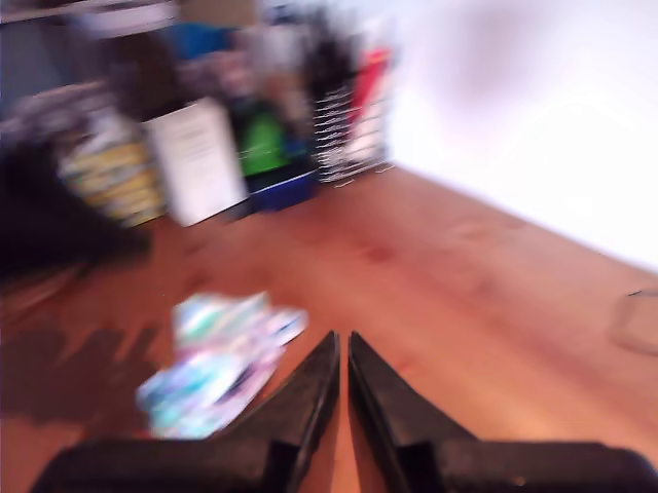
How distant is the spot at pixel <378, 74> from the spot at pixel <393, 317>, in m? Answer in JSON. -> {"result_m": 0.458}
please estimate depth for the socks at pixel <216, 364>
Give it in m. Answer in JSON. -> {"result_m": 0.474}
Between the socks at pixel <216, 364> and the spot at pixel <283, 127>, what's the distance, in m? Answer in JSON. -> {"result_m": 0.468}
Find the distance between the spot at pixel <589, 325> and the camera. Give it in m. Answer in JSON. -> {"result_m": 0.511}
Need the closer of the spot at pixel <378, 74> and the spot at pixel <362, 454> to the camera. Answer in JSON. -> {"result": "spot at pixel <362, 454>"}
How much farther away does the spot at pixel <283, 127> sit than the spot at pixel <554, 141>, in m? Answer in JSON. -> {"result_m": 0.198}
How far are the spot at pixel <589, 325> and the spot at pixel <37, 355> from each other, in m? Answer in JSON. -> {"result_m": 0.609}
Estimate, in the real 3D scene, the distance from the spot at pixel <362, 454> to the spot at pixel <554, 141>. Give it in m. Answer in JSON. -> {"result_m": 0.609}
